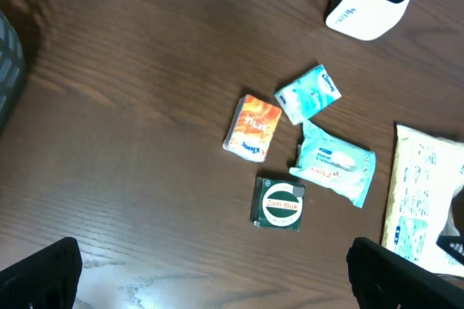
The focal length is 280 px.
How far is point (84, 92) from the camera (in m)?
0.33
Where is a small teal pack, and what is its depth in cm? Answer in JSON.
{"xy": [304, 98], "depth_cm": 36.7}
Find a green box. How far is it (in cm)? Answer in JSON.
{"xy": [277, 204], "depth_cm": 35.9}
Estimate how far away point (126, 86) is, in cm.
34.5
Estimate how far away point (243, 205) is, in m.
0.38
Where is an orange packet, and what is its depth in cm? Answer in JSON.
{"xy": [256, 117], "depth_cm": 35.1}
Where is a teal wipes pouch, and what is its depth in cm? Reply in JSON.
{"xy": [336, 164], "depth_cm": 37.0}
